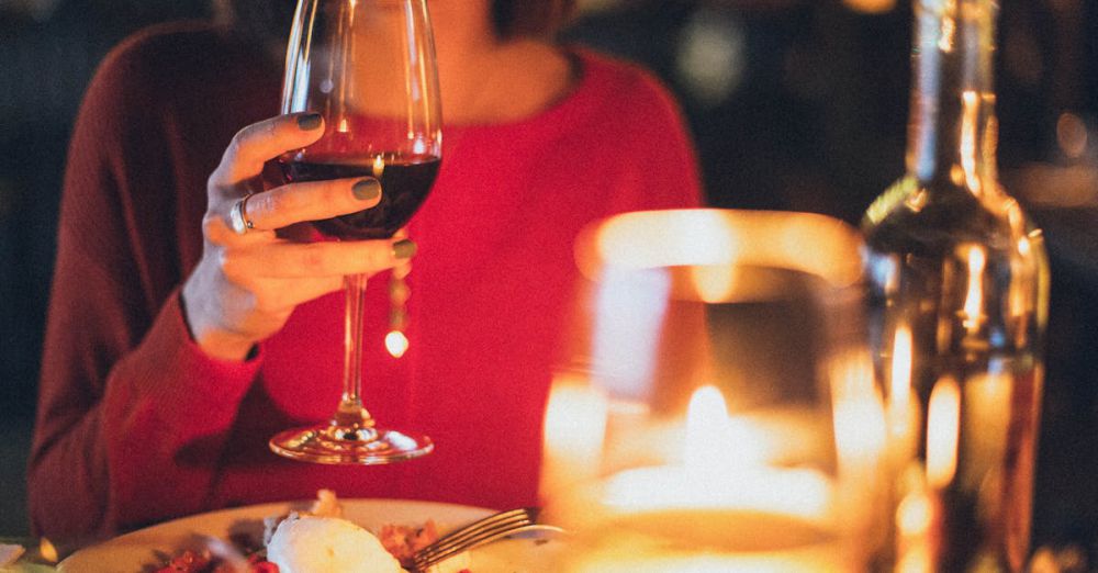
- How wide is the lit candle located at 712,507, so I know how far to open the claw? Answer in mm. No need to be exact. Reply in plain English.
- The lit candle located at 712,507 is approximately 83 mm in width.
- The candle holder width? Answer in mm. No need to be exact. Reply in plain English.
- From the image, the width of the candle holder is estimated at 107 mm.
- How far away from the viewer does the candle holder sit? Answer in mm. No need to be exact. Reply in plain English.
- The candle holder is at a depth of 601 mm.
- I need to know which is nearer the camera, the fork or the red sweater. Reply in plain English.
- Looking at the fork and the red sweater, what sits nearer the lens is the fork.
